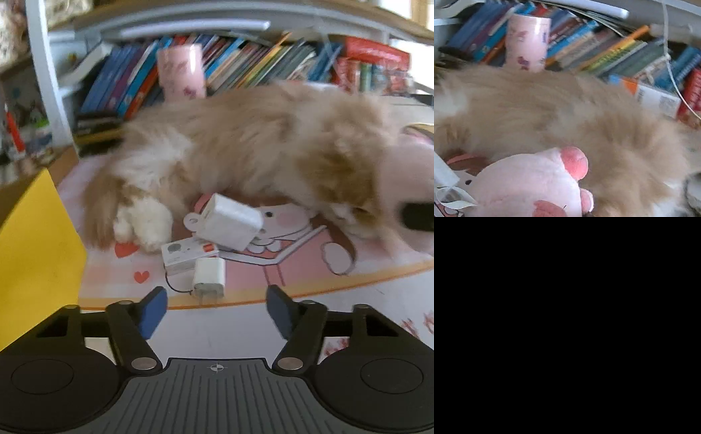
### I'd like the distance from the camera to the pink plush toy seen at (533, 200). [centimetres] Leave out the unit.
10.5

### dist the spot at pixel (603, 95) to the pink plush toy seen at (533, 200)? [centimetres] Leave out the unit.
24.7

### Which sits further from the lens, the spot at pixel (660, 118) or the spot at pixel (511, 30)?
spot at pixel (511, 30)

